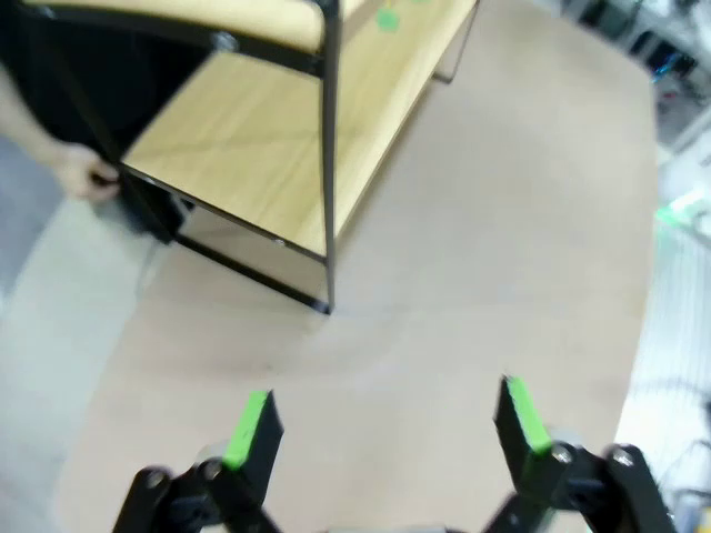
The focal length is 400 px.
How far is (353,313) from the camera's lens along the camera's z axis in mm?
433

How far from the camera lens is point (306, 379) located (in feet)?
1.331

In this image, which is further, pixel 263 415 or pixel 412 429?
pixel 412 429

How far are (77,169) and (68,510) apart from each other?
47.9 cm

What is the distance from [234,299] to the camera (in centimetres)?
42.8

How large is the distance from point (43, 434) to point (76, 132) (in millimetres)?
1222

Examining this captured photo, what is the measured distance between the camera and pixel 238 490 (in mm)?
85

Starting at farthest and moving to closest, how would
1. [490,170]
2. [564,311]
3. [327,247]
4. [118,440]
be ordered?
[490,170] → [564,311] → [118,440] → [327,247]

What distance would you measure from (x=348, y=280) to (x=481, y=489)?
0.276 meters

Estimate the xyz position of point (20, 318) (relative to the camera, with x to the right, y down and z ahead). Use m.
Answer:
(-1.328, 0.179, 1.182)

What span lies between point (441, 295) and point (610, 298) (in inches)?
9.61

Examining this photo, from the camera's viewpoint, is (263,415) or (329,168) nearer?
(263,415)

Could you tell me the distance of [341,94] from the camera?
1.079 ft

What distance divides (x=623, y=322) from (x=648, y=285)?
0.272 ft

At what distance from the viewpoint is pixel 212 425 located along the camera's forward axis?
1.245ft

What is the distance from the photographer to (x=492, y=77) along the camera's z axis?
0.570m

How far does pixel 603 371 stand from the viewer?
16.92 inches

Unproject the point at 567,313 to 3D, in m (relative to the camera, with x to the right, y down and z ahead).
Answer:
(0.262, 0.051, 0.451)

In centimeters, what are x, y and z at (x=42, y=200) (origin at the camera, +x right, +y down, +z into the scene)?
(-136.2, -31.5, 134.6)

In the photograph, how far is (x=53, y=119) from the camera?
0.434 metres

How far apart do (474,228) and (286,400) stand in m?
0.299

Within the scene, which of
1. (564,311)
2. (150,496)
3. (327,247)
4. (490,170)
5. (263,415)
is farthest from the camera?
(490,170)

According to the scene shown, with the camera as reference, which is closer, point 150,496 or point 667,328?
point 150,496
